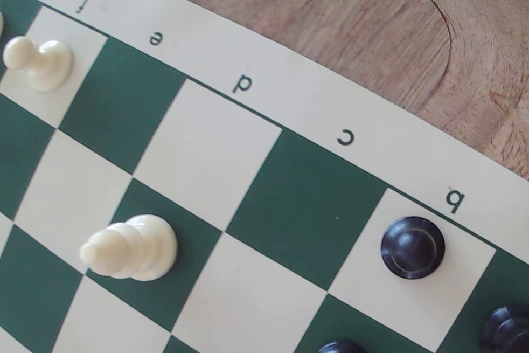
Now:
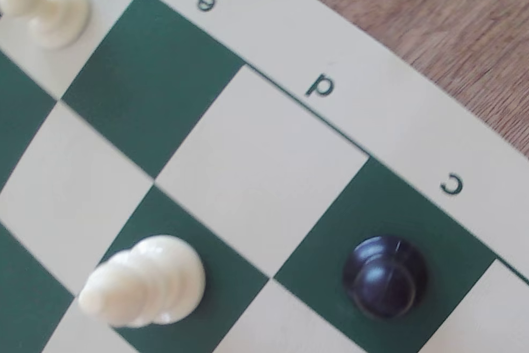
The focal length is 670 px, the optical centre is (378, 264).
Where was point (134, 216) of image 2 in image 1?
[121, 205]
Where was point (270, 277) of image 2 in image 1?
[223, 231]
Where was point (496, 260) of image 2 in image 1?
[389, 188]
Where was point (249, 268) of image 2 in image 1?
[207, 227]
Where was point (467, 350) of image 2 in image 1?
[377, 262]
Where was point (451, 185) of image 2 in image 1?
[345, 138]
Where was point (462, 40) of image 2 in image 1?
[339, 31]
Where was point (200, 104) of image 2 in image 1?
[158, 114]
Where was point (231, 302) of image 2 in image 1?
[197, 255]
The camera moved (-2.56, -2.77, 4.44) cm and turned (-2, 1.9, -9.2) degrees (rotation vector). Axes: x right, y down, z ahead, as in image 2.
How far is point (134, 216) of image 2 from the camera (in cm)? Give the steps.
Same point in image 1: (121, 205)
Lens distortion: too large to triangulate
Depth ≈ 14.9 cm
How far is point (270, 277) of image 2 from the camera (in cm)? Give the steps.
Same point in image 1: (223, 231)
Lens distortion: small
Corrected for the turn = (223, 231) rotated by (2, -1.9, 9.2) degrees = (208, 181)
Shift in y = 181 - 277 = -96 px
Pixels from centre = 181 - 264 = -83 px
Depth = (focal length × move down - pixels from centre × move ahead) / shift = (670 × (-2.77) - (-83) × 4.44) / (-96) = (-1855.9 - (-368.52)) / (-96) = -1487.38 / (-96) = 15.5 cm
